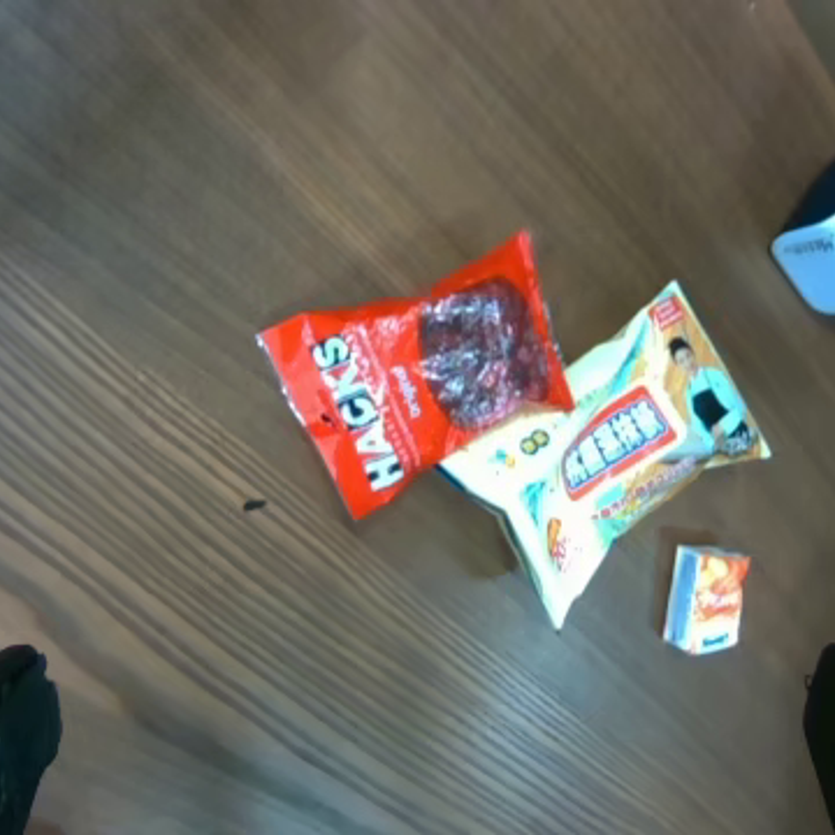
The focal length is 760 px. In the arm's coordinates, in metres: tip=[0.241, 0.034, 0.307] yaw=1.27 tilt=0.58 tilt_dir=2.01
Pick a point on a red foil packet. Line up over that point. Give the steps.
Red foil packet: at (409, 372)
Spot straight below the gripper: (155, 438)
Error right in the picture: about 0.128 m
Error up in the picture: about 0.034 m
Picture right, in the arm's axes = (cos(yaw), sin(yaw)) = (cos(1.27), sin(1.27)) = (0.296, 0.955)
Picture up, in the arm's axes = (-sin(yaw), cos(yaw)) = (-0.955, 0.296)
Move = error right * picture right + error up * picture up = 0.128 * (0.296, 0.955) + 0.034 * (-0.955, 0.296) = (0.005, 0.132) m
New position = tip + move = (0.241, 0.034) + (0.005, 0.132) = (0.246, 0.166) m
Distance to move = sqrt(0.005^2 + 0.132^2) = 0.132 m
Lined up before moving (within 0.02 m)? 0.132 >= 0.02, so no
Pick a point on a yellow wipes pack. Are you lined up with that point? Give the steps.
Yellow wipes pack: at (574, 472)
Spot straight below the gripper: (155, 438)
Error right in the picture: about 0.243 m
Error up in the picture: about -0.027 m
Picture right, in the arm's axes = (cos(yaw), sin(yaw)) = (cos(1.27), sin(1.27)) = (0.296, 0.955)
Picture up, in the arm's axes = (-sin(yaw), cos(yaw)) = (-0.955, 0.296)
Move = error right * picture right + error up * picture up = 0.243 * (0.296, 0.955) + (-0.027) * (-0.955, 0.296) = (0.098, 0.224) m
New position = tip + move = (0.241, 0.034) + (0.098, 0.224) = (0.339, 0.258) m
Distance to move = sqrt(0.098^2 + 0.224^2) = 0.244 m
Lined up (within 0.02 m)? 0.244 >= 0.02, so no
